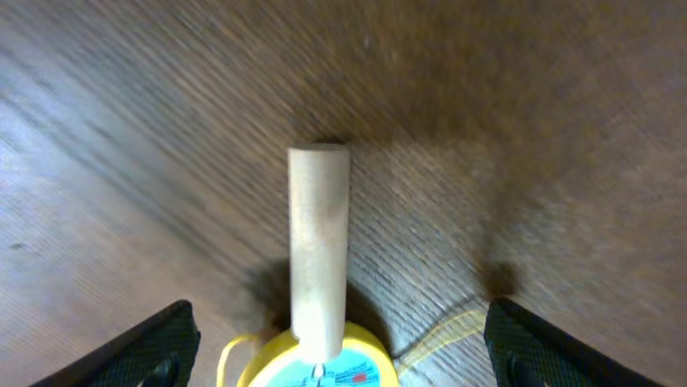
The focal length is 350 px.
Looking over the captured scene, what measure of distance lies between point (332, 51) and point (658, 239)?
108 mm

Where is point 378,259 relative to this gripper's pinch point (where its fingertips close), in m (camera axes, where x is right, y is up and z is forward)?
(0.011, 0.014, 0.012)

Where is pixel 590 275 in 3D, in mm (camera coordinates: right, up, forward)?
(75, -25, 105)

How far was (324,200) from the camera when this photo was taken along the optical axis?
8.9 cm

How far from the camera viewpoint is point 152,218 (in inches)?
4.19

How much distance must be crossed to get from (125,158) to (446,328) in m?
0.112

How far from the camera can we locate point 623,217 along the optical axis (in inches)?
3.90

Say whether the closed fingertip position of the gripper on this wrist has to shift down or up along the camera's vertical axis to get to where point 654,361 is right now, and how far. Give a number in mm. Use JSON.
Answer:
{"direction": "down", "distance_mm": 21}

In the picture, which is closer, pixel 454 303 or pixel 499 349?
pixel 499 349

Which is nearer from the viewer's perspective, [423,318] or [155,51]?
[155,51]

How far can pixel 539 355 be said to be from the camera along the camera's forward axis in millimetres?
71

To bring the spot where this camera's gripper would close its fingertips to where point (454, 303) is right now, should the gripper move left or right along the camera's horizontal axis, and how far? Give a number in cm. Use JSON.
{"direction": "right", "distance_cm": 3.6}

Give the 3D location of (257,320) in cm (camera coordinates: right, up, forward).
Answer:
(-2.9, -4.2, 11.6)

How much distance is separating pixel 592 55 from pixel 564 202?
0.129 ft

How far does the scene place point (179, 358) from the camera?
86mm

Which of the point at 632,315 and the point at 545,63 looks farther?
the point at 632,315

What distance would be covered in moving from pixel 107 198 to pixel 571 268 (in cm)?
14.2

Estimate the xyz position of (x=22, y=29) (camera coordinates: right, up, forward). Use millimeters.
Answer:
(-86, 44, 92)

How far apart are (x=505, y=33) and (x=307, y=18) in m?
0.050

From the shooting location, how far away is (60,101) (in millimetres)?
97

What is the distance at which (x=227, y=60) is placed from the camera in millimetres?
92

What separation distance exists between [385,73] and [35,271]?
12.9cm

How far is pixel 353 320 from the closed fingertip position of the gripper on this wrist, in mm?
21

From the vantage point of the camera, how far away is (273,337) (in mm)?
118

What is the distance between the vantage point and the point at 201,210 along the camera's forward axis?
105mm
